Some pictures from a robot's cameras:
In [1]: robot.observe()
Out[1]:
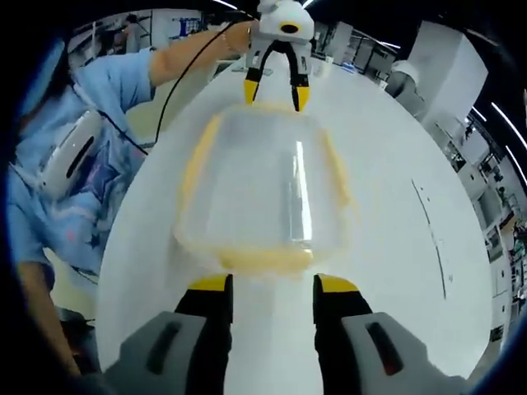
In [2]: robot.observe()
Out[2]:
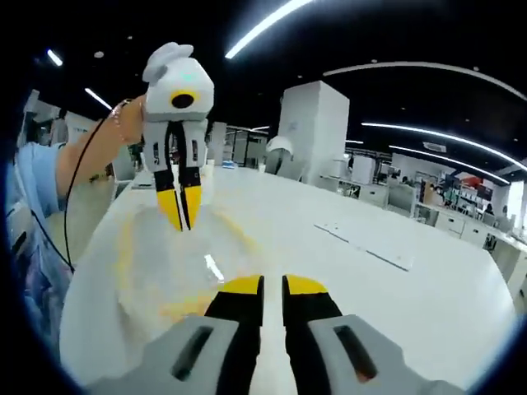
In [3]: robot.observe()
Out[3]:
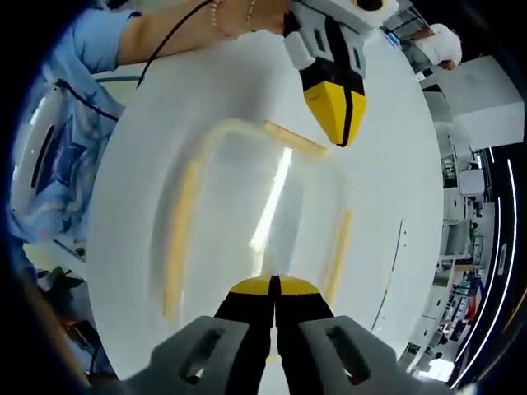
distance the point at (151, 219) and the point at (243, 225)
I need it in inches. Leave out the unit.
4.2
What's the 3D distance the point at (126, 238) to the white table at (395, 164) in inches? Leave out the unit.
20.9
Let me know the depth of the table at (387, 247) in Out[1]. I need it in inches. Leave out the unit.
8.6
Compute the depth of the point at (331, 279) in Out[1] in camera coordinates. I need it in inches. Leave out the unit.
3.7
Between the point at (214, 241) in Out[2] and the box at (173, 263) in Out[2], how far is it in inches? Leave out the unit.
4.3
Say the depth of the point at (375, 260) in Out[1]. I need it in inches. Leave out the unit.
8.0
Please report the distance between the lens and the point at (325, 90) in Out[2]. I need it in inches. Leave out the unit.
110.7
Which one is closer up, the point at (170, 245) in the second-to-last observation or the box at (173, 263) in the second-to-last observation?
box at (173, 263) in the second-to-last observation
